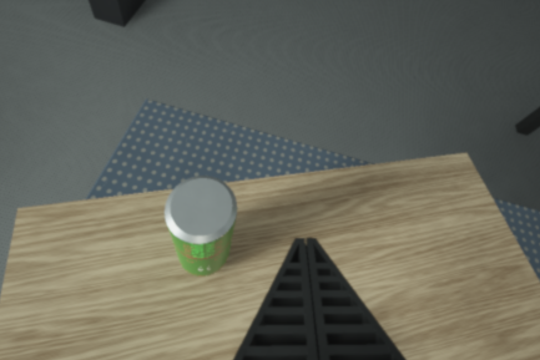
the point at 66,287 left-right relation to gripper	left
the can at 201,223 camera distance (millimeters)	241
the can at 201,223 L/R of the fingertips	left
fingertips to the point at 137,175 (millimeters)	302
